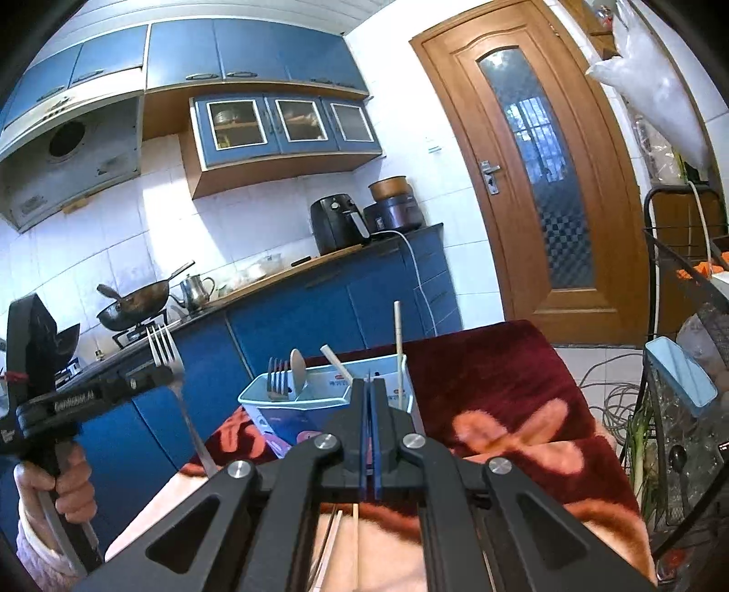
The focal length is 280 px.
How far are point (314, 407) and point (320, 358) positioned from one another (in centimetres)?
41.0

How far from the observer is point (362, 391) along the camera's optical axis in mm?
115

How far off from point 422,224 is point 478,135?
62.5 centimetres

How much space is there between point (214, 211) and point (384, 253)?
867mm

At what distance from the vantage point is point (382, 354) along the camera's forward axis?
1.823 feet

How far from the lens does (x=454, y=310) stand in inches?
63.59

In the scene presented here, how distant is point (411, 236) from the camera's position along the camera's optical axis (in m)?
1.35

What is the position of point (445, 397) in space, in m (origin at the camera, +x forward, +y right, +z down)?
(0.356, 0.108, 0.110)

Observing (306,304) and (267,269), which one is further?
(267,269)

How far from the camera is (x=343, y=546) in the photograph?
0.18 meters

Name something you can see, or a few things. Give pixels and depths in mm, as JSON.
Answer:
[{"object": "fork", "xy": [176, 378], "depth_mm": 197}, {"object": "holder", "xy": [319, 403], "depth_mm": 237}, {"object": "red floral cloth", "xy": [501, 401], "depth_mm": 301}]

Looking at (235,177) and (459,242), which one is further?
(459,242)

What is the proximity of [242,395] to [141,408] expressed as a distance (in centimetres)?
57.7

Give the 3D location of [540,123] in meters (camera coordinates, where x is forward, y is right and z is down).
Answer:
(0.881, 0.825, -0.908)

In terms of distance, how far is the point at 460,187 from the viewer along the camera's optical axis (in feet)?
4.38

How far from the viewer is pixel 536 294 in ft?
4.20

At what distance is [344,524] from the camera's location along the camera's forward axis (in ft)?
0.68
